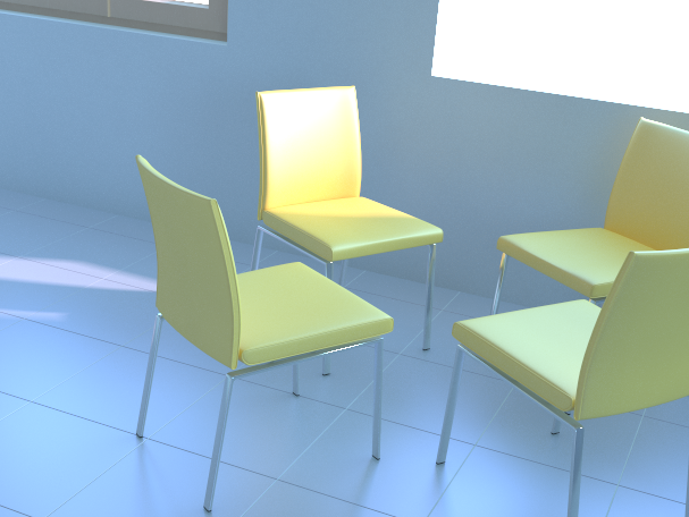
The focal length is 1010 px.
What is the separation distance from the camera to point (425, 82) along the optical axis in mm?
3291

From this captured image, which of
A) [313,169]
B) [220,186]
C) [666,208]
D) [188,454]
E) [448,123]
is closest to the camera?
[188,454]

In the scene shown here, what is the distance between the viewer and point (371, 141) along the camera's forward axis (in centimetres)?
343

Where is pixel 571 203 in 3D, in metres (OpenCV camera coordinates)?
(0.72, -0.17, 3.21)

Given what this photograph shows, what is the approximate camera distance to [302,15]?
3.40 m

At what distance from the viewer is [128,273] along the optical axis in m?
3.40

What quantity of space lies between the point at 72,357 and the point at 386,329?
1006 millimetres

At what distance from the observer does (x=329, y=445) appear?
244 cm

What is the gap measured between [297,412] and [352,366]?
1.04 ft

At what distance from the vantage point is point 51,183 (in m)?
4.06

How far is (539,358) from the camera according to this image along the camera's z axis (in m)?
2.11

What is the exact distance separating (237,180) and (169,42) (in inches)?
21.5

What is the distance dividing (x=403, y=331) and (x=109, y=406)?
976 millimetres

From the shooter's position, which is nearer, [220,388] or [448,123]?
[220,388]

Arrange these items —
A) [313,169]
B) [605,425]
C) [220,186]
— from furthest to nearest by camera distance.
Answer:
1. [220,186]
2. [313,169]
3. [605,425]

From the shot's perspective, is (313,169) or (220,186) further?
(220,186)

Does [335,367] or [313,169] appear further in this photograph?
[313,169]

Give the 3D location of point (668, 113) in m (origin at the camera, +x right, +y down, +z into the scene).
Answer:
(0.96, -0.43, 3.01)

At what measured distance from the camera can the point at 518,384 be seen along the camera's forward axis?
6.93 ft

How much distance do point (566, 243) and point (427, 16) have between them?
0.90 m

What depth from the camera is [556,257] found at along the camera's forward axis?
2711 millimetres

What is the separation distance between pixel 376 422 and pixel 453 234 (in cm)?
119

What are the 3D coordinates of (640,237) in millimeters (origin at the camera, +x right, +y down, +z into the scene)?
(854, -60, 2916)
